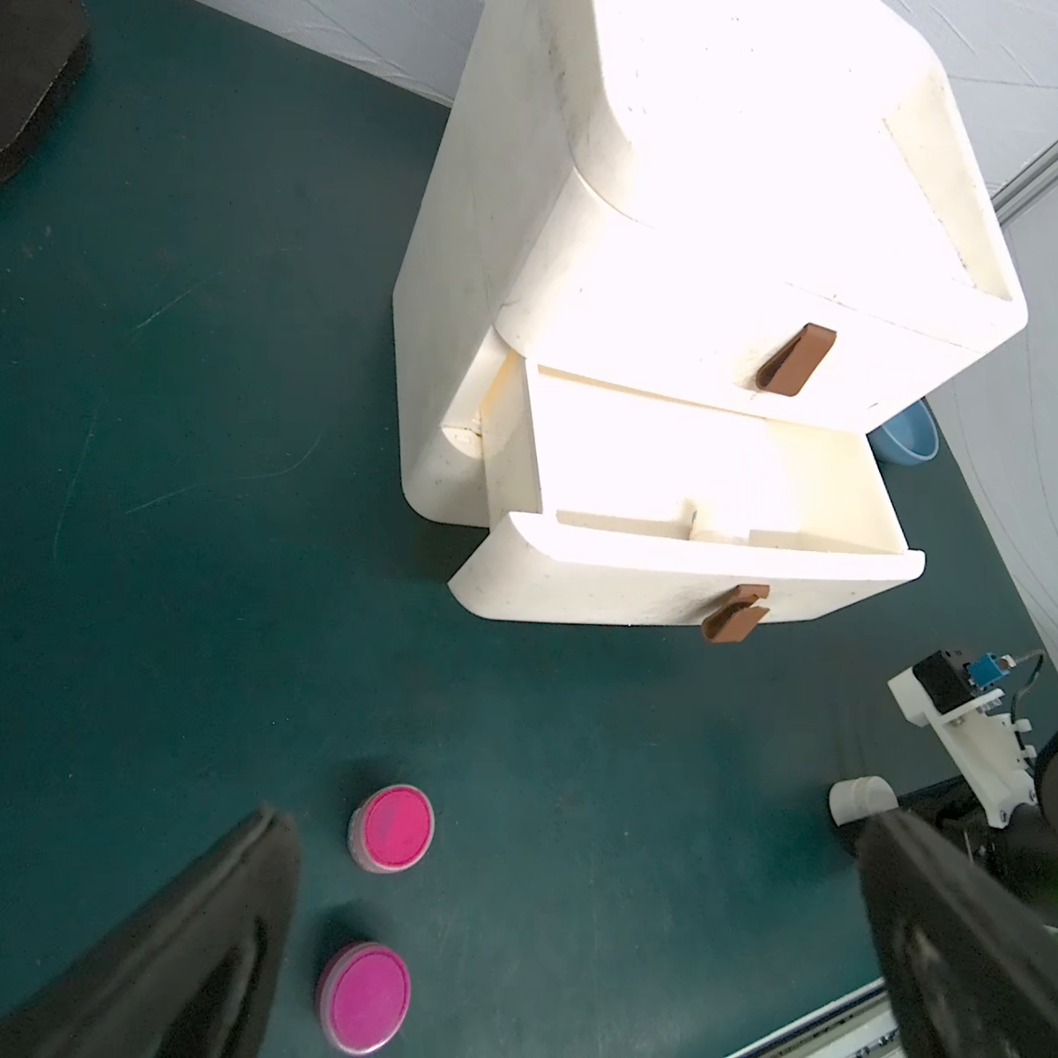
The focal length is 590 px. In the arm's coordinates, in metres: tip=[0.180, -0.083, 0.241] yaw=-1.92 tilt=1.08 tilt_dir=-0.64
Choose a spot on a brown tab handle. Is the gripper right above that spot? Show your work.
Brown tab handle: at (728, 626)
Spot straight below the gripper: (340, 875)
Gap right in the picture ≈ 0.151 m
Gap up in the picture ≈ 0.103 m
Picture right, in the arm's axes = (cos(yaw), sin(yaw)) = (cos(-1.92), sin(-1.92)) = (-0.342, -0.940)
Picture up, in the arm's axes = (-sin(yaw), cos(yaw)) = (0.940, -0.342)
Move = gap right · picture right + gap up · picture up = 0.151 · (-0.342, -0.940) + 0.103 · (0.940, -0.342) = (0.045, -0.177) m
Target = tip + move = (0.180, -0.083) + (0.045, -0.177) = (0.225, -0.260) m
Length of the move = √(0.045² + (-0.177)²) = 0.183 m
Lined up (within 0.02 m)? 0.183 ≥ 0.02, so no
